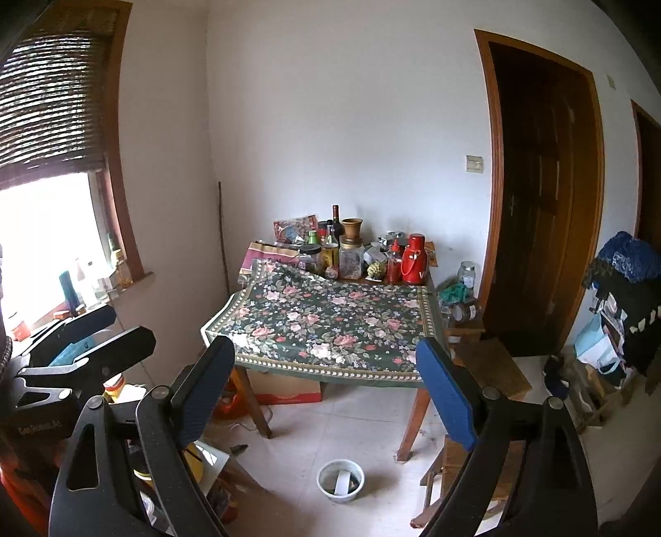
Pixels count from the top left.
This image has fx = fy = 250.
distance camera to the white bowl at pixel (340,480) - 76.8 cm
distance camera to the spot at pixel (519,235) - 168.2 cm
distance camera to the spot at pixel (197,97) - 105.5 cm
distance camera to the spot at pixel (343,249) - 102.2 cm
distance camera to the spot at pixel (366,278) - 104.6 cm
